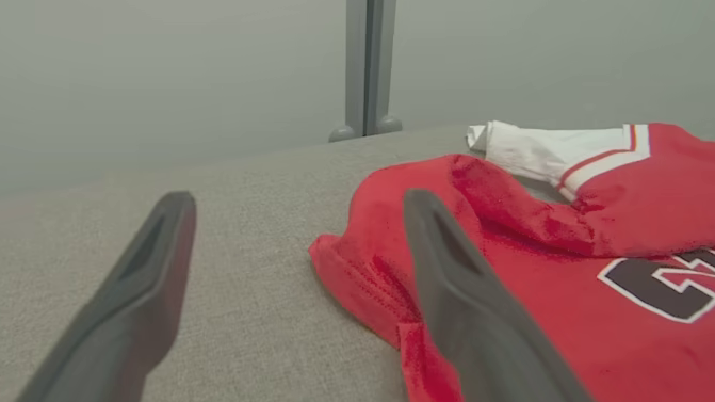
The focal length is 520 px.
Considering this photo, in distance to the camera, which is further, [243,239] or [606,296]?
[243,239]

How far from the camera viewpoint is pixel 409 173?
0.875 ft

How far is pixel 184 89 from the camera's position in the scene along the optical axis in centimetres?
61.2

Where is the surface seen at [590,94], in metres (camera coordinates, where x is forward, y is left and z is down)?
(0.871, -0.375, -0.173)

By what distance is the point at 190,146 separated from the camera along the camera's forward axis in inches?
25.70

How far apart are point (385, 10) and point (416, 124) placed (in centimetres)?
18.5

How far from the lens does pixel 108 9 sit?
53.0cm

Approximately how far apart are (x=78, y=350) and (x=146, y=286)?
0.013m

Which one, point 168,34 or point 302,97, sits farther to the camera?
point 302,97

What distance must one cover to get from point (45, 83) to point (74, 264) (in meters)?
0.369

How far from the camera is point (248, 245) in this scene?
0.291 m

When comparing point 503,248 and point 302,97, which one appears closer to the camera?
point 503,248

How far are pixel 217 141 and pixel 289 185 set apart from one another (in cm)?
34.4

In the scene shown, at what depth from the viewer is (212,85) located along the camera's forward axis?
0.624 metres

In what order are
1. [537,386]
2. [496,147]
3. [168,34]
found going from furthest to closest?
[168,34] > [496,147] > [537,386]

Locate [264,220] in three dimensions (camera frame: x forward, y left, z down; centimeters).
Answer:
(31.3, 5.5, 1.2)

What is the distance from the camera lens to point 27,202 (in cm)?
33.8

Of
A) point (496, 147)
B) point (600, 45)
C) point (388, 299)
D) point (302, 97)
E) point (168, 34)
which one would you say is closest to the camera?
point (388, 299)

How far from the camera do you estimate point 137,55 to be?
56.9 cm

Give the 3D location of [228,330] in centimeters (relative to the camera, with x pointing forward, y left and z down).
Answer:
(23.7, 5.7, 5.7)

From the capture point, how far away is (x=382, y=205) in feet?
0.815

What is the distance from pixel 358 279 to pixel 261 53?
46.3 cm

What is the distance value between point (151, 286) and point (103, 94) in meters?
0.578
